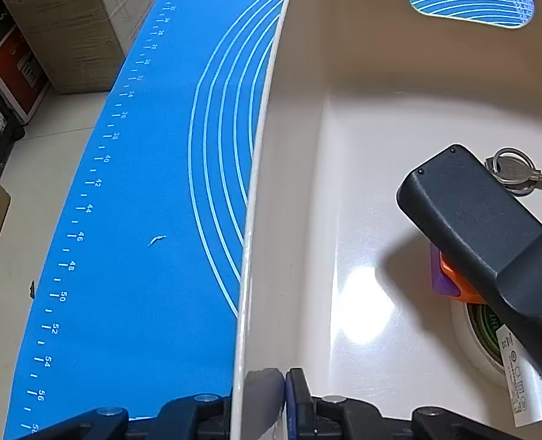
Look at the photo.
Depth reading at the spot at pixel (6, 69)? Use cm.

88.4 centimeters

Depth reading at the spot at pixel (121, 24)? Use cm.

87.0 centimeters

Depth reading at the spot at pixel (107, 141)? Use cm.

29.6 centimeters

